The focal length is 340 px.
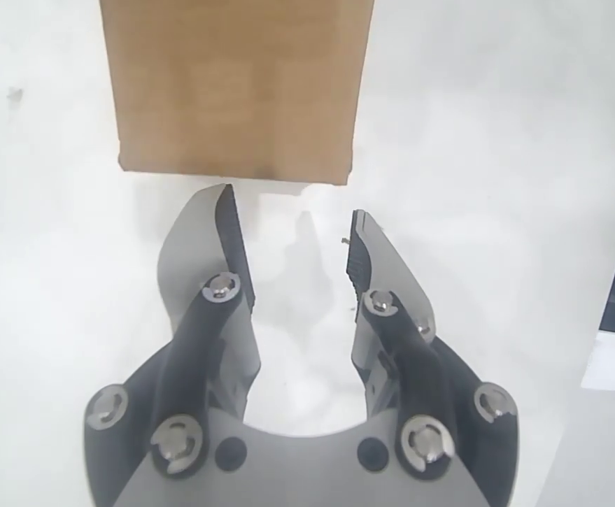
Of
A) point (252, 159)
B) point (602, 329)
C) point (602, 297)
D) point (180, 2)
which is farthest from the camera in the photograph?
point (602, 329)

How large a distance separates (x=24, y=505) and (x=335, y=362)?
231 mm

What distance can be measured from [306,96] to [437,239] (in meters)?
0.146

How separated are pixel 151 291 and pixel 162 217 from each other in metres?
0.045

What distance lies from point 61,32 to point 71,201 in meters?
0.094

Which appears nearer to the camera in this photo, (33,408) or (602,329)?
(33,408)

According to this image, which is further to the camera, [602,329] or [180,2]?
[602,329]

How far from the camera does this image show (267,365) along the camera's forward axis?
0.726 feet

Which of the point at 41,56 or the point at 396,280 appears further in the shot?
the point at 41,56

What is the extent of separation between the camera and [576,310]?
24.6cm

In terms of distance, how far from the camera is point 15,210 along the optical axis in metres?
0.183

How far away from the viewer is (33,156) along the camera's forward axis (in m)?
0.178

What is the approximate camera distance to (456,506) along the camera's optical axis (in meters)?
0.055

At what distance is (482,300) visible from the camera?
0.234m

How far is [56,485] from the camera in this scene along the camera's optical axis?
220mm

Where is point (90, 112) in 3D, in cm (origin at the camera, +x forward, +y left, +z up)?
(17.7, 12.2, 7.9)

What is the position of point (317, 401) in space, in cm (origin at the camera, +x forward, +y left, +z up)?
(23.1, -0.7, -9.8)

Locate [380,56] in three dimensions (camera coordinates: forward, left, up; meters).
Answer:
(0.192, -0.045, 0.119)

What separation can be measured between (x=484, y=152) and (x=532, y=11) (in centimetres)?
10.0

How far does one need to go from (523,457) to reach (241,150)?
311mm

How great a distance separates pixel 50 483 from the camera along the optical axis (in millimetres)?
219

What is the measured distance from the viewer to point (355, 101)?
11.5cm

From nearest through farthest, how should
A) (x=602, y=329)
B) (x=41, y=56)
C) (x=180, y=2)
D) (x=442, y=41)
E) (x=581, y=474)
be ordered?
(x=180, y=2) → (x=41, y=56) → (x=442, y=41) → (x=602, y=329) → (x=581, y=474)
